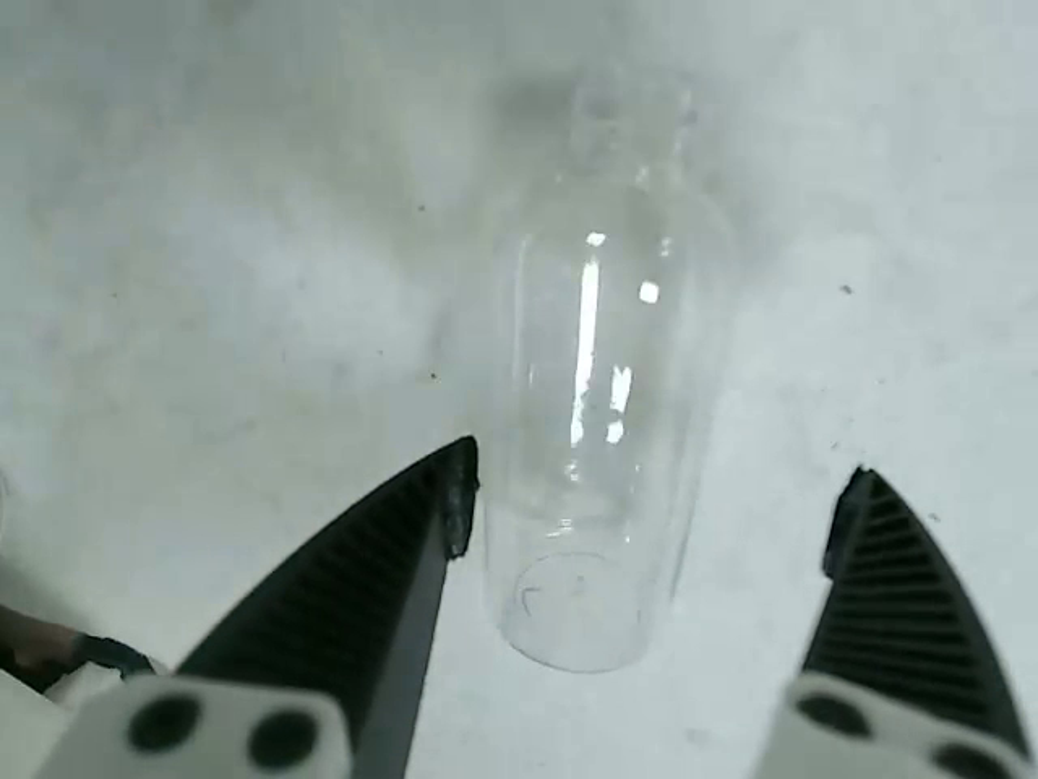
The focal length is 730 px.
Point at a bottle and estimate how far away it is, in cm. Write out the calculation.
Pixel: (618, 275)
Opposite edges: (502, 351), (714, 387)
Size in pixels = √((714 - 502)² + (387 - 351)²) = 215 px
True size ≈ 4.7 cm
Depth = focal length × true size / size in pixels = 730 × 4.7 / 215 = 16.0 cm
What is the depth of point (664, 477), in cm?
17.1
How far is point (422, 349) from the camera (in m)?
0.161
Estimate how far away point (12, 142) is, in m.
0.147
